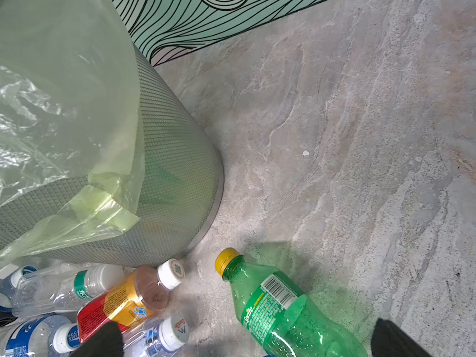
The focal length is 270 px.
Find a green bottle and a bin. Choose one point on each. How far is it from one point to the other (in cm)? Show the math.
Green bottle: pixel (295, 332), depth ≈ 23.1 cm
Bin: pixel (175, 162), depth ≈ 28.1 cm
Offset across the image ≈ 18.0 cm
Depth offset = 28.1 − 23.1 = 5.0 cm
Straight-line distance = √(offset across the image² + depth offset²) = √(18.0² + 5.0²) = 18.7 cm
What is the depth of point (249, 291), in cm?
25.7
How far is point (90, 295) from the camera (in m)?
0.36
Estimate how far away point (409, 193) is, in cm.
28.5
